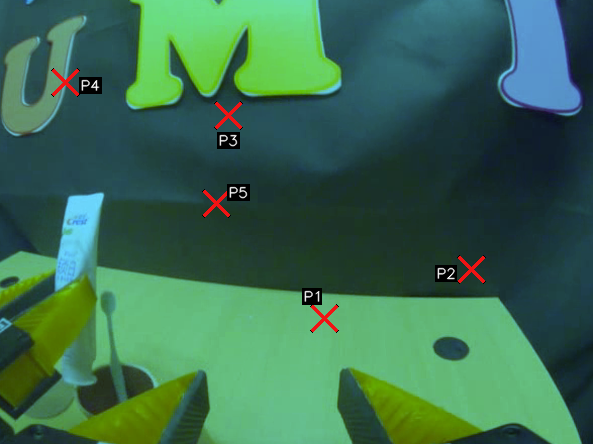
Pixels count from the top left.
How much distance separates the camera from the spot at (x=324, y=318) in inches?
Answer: 18 in
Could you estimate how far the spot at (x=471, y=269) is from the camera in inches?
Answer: 18 in
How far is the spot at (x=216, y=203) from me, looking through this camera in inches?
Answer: 19 in
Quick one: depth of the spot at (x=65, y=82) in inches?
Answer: 18 in
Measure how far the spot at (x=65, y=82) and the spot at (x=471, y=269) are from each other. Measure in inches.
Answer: 33 in
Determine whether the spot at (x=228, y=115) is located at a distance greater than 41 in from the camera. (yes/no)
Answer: no
